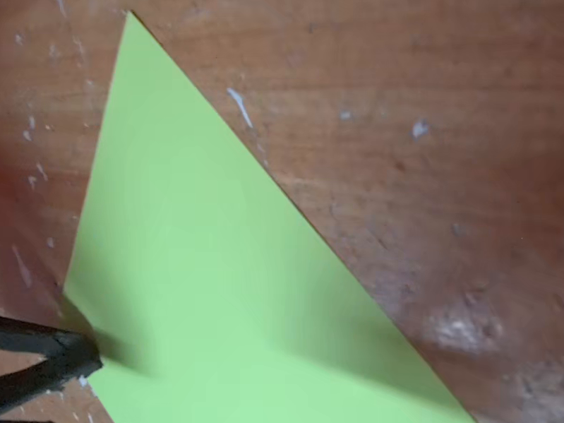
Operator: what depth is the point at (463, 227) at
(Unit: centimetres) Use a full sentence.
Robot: From the lens, the point at (463, 227) is about 8.5 cm away.
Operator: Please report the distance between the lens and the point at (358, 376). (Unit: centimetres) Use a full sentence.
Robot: The camera sees the point at (358, 376) at a depth of 11.0 cm.
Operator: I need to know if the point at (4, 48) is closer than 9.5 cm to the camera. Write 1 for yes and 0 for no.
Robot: 0
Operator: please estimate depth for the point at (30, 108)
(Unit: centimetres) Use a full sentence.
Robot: The point at (30, 108) has a depth from the camera of 19.3 cm.
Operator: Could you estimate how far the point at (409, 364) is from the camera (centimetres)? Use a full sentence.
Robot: From the lens, the point at (409, 364) is about 9.9 cm away.
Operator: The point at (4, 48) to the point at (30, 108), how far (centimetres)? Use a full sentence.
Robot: Going straight from the point at (4, 48) to the point at (30, 108) covers 2.2 cm.
